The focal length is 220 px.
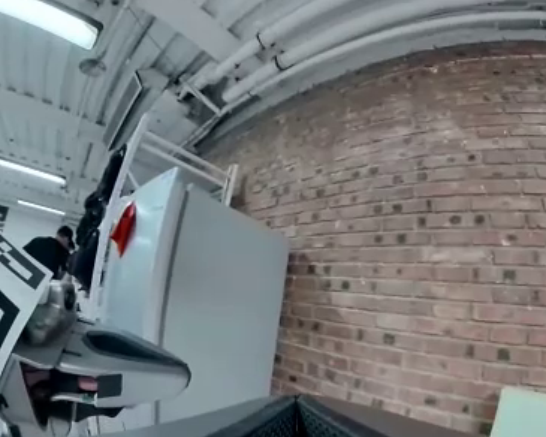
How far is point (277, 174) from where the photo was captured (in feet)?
4.046

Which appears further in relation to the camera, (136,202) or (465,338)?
(136,202)

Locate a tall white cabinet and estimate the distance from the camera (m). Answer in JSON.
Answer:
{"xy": [195, 303], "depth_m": 0.558}

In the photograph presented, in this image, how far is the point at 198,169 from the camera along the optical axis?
1.259 meters

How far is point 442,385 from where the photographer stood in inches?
16.66

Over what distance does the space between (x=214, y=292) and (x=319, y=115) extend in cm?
102.3

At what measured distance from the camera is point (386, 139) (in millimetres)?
870

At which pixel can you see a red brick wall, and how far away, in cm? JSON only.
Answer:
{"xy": [501, 243], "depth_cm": 47.4}

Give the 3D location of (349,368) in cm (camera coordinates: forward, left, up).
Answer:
(62.8, -25.7, -50.6)

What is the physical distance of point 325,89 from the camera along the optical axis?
1.246 metres

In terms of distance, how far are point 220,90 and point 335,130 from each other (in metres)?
0.923

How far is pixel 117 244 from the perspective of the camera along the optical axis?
0.676 meters

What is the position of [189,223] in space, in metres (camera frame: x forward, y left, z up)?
(0.583, 0.214, -0.008)

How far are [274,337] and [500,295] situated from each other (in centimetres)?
78.4

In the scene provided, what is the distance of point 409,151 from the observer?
30.96 inches

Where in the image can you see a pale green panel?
(540, 430)

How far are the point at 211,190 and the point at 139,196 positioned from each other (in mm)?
780

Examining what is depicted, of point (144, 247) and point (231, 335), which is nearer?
point (144, 247)

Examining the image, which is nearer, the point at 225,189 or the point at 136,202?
the point at 136,202

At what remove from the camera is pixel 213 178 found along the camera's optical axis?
4.313 feet
